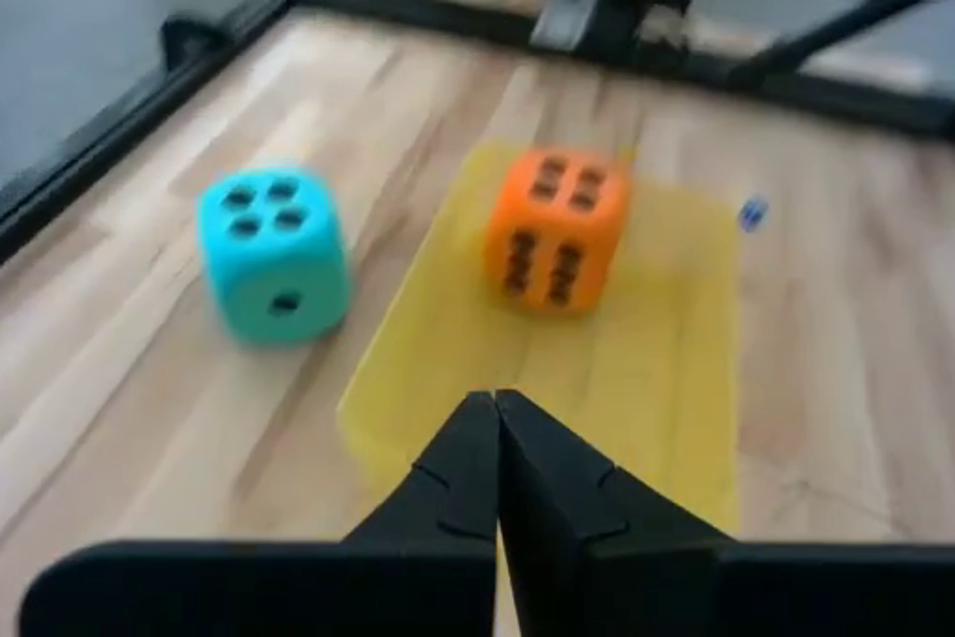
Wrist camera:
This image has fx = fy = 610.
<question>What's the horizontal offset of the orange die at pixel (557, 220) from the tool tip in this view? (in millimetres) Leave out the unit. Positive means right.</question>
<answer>59</answer>
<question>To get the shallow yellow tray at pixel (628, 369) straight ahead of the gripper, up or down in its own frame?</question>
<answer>down</answer>
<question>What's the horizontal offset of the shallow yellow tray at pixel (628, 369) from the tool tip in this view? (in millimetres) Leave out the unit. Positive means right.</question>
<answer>111</answer>
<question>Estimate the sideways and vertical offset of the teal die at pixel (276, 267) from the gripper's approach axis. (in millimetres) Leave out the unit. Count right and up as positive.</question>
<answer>[-103, -38]</answer>
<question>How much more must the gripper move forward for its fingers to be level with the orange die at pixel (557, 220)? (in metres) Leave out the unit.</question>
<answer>0.262</answer>
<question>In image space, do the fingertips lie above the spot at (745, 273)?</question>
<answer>No</answer>
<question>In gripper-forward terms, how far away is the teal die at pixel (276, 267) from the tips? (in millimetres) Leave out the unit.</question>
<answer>228</answer>
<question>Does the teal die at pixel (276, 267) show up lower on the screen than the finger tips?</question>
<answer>No</answer>
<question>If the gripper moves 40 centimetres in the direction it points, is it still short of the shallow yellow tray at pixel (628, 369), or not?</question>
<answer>No</answer>
